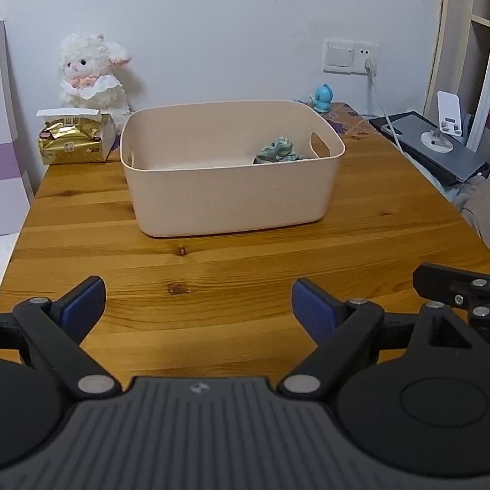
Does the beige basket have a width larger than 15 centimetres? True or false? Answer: true
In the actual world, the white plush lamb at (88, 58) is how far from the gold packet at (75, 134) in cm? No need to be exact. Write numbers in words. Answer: seventeen centimetres
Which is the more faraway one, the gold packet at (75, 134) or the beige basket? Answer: the gold packet
